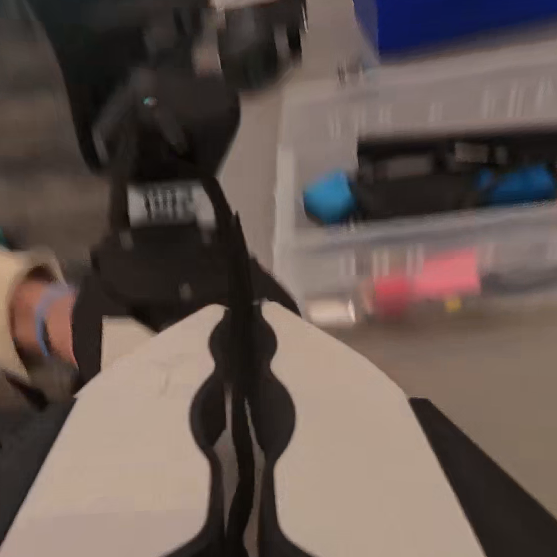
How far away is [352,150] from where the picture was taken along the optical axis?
0.560 metres

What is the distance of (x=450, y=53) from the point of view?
800mm

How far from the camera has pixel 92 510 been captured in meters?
0.069

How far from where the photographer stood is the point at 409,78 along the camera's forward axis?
51.7 centimetres

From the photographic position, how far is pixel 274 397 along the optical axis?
99 mm

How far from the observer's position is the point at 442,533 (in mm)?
69
